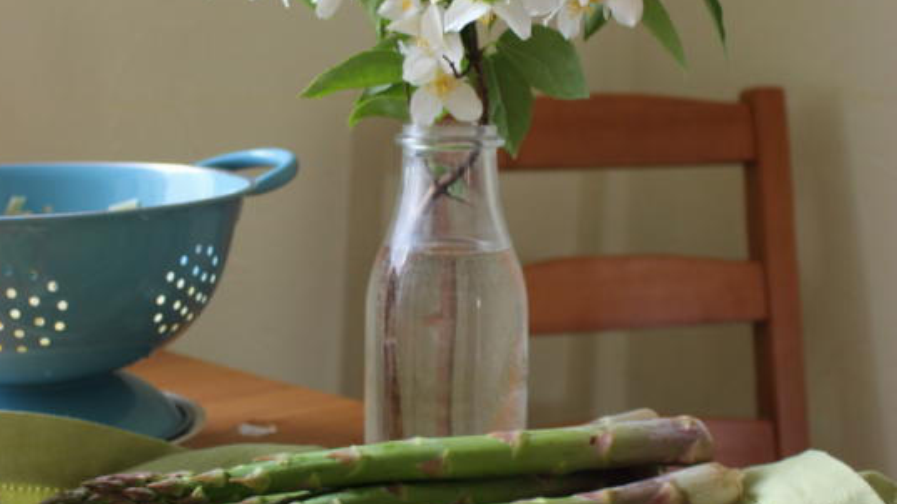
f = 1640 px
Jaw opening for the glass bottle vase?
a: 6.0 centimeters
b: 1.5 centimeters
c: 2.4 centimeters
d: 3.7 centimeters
a
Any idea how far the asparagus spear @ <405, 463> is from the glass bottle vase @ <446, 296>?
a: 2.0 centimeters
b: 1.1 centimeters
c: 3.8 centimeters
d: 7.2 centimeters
d
